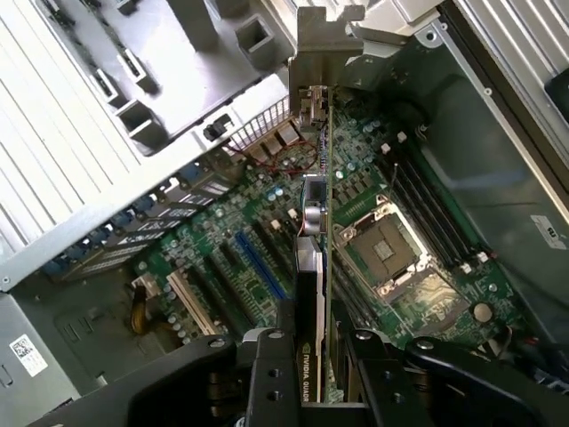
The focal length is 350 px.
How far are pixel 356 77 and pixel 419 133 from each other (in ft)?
0.328

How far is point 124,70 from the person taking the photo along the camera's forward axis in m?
0.384

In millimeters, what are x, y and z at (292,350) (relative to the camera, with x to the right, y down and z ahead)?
(2, 38, 100)

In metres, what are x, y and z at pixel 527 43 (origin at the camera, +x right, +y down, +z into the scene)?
(0.276, -0.198, 0.392)

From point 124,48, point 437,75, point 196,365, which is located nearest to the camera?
point 196,365

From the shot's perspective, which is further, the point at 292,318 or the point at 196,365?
the point at 292,318

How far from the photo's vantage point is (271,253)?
0.363 metres

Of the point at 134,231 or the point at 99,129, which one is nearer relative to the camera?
the point at 134,231

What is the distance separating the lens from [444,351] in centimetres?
10.0

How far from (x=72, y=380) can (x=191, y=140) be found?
176 millimetres

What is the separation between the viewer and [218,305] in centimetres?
36.8

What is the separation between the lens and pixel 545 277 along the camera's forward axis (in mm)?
297

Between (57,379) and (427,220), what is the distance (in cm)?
34.3

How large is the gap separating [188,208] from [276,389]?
26.4 centimetres

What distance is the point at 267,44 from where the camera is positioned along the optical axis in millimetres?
352

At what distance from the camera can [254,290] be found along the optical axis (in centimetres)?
37.0

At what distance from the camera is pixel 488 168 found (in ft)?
0.891

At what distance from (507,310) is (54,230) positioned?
0.416m

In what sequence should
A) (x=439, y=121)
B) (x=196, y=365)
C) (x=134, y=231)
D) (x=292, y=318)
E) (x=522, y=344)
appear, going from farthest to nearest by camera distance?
(x=522, y=344) > (x=439, y=121) > (x=134, y=231) > (x=292, y=318) > (x=196, y=365)

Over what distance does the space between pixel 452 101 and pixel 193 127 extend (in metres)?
0.264

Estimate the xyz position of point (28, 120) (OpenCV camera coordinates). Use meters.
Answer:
(-0.294, -0.112, 0.399)

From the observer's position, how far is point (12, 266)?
8.68 inches

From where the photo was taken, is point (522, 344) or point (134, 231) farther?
point (522, 344)
